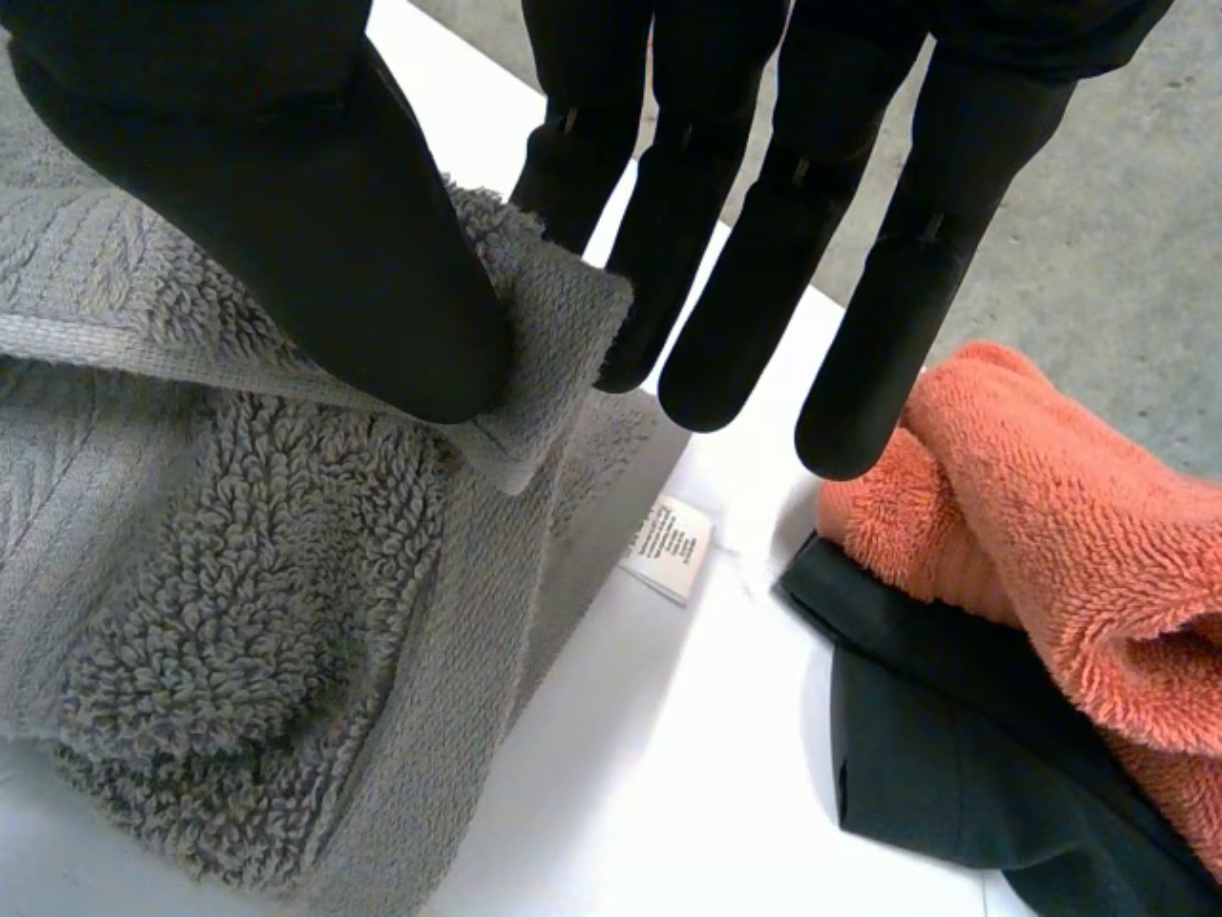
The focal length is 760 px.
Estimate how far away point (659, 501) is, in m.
0.267
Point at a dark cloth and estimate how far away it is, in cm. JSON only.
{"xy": [955, 765], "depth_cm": 21.3}
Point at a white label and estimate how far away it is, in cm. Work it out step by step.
Position in the image: (663, 551)
Opposite edges: (639, 529), (702, 565)
Size in the image = √((702 - 639)² + (565 - 529)²) = 73 px
True size ≈ 2.5 cm
Distance from the camera = focal length · true size / size in the image = 760 · 2.5 / 73 = 26.0 cm
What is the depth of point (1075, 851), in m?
0.199
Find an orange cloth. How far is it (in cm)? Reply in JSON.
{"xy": [1032, 518], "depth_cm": 17.9}
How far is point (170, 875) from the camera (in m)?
0.126
